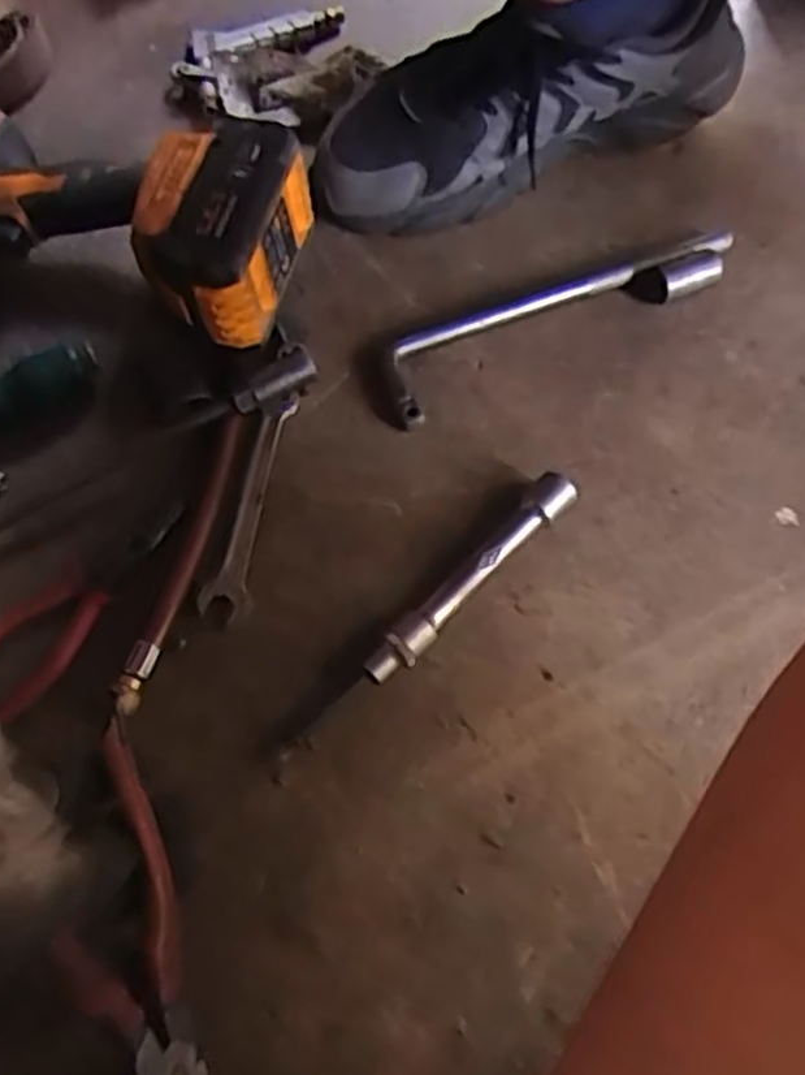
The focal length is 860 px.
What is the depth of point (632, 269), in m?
0.49
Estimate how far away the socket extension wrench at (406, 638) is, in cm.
43.3
